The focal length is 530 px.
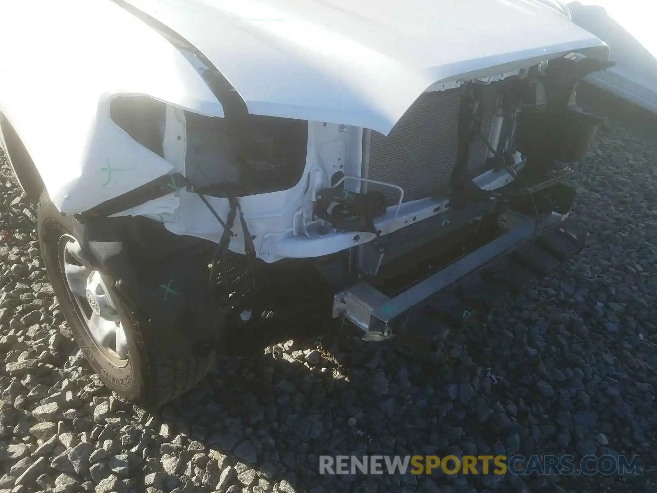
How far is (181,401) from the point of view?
2293 mm

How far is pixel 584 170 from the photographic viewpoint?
456 centimetres

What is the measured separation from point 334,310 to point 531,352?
117 cm

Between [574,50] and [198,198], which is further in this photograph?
[574,50]

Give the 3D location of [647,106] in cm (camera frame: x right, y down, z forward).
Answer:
(311, -136, 519)

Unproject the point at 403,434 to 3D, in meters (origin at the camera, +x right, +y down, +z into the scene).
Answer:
(0.32, 0.79, 2.24)

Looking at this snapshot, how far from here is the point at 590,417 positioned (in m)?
2.38

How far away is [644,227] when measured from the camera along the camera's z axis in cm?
383

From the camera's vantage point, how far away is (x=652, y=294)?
10.5ft

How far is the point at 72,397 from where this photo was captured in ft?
7.45

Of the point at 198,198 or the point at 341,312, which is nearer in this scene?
the point at 198,198

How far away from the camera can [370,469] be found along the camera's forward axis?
6.89 feet

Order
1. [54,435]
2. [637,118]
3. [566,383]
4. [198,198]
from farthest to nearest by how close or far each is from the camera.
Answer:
[637,118]
[566,383]
[54,435]
[198,198]

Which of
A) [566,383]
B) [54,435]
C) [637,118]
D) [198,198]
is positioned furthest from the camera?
[637,118]

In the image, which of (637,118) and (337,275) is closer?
(337,275)

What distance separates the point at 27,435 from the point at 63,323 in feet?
2.14

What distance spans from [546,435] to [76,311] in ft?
7.15

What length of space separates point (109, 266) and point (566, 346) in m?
2.21

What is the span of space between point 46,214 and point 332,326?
1.29 m

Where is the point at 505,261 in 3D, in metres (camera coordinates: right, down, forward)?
(0.83, 0.07, 2.48)

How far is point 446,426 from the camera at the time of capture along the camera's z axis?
7.52 feet

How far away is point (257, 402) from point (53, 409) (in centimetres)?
83

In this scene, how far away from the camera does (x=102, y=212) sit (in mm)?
1696
